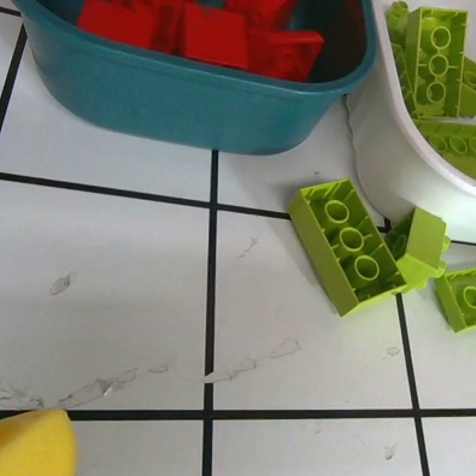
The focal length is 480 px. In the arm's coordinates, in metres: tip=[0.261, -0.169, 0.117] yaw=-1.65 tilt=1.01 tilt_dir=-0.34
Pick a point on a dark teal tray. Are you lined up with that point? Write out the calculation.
Dark teal tray: pixel (129, 89)
Spot straight below the gripper: (199, 474)
Gap right in the image: about -0.053 m
Gap up in the image: about 0.141 m
Image right, in the arm's axes = (cos(yaw), sin(yaw)) = (cos(-1.65), sin(-1.65)) = (-0.079, -0.997)
Image up, in the arm's axes = (-sin(yaw), cos(yaw)) = (0.997, -0.079)
Move = gap right * image right + gap up * image up = -0.053 * (-0.079, -0.997) + 0.141 * (0.997, -0.079) = (0.145, 0.042) m
New position = tip + move = (0.261, -0.169) + (0.145, 0.042) = (0.406, -0.127) m
Length of the move = sqrt(0.145^2 + 0.042^2) = 0.151 m
Lined up (within 0.02 m)? 0.151 >= 0.02, so no
